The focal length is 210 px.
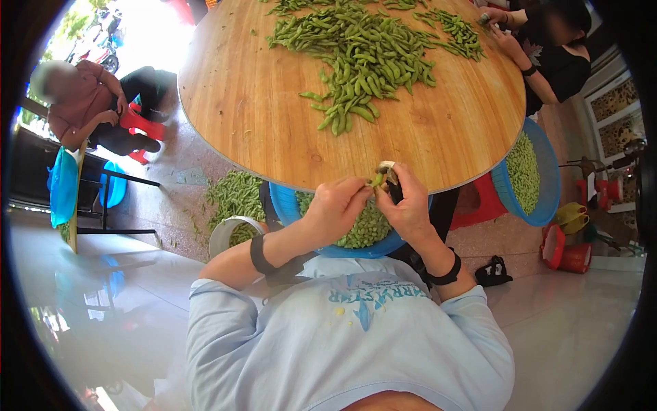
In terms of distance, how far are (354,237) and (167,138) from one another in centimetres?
157.4

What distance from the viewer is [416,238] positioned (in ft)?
0.949

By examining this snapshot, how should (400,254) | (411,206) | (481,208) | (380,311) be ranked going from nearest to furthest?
1. (380,311)
2. (411,206)
3. (400,254)
4. (481,208)

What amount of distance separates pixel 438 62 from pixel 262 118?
0.445 metres

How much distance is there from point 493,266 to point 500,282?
13.5 centimetres

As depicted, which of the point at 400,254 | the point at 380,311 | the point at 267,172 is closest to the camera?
the point at 380,311

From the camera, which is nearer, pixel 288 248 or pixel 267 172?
pixel 288 248

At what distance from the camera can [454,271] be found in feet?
1.000

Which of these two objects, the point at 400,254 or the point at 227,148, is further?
the point at 400,254

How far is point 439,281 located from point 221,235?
0.844 m

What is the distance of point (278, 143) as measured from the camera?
383mm

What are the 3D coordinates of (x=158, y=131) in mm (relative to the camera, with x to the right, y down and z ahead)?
(-1319, -506, 1128)

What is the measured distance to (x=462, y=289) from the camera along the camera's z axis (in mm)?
310

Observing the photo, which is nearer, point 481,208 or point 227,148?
point 227,148

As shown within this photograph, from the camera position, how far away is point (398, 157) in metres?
0.373

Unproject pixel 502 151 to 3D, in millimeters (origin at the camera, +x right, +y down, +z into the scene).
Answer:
(403, -110, 365)

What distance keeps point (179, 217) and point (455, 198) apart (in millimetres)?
1527

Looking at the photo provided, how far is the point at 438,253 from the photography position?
0.963 ft

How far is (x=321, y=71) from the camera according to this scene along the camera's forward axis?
394mm

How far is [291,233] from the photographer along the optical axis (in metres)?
0.290

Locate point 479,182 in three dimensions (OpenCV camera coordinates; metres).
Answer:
(0.585, -0.062, 0.681)

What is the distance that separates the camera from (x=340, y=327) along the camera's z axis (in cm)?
21.2

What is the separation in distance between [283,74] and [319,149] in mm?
201
